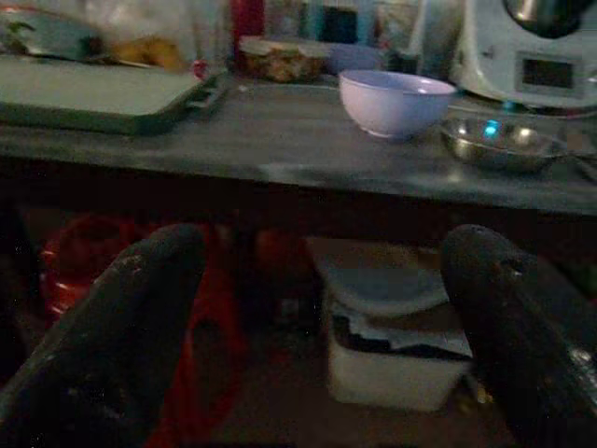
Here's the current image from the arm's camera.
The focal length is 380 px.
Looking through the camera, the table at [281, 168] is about 35.1 centimetres away.
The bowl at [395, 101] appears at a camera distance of 39.5 centimetres.
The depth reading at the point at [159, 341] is 7.1 centimetres.
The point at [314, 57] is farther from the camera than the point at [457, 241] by 58.3 centimetres.
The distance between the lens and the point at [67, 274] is 56.5 centimetres.
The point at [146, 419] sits 6.7 centimetres from the camera.
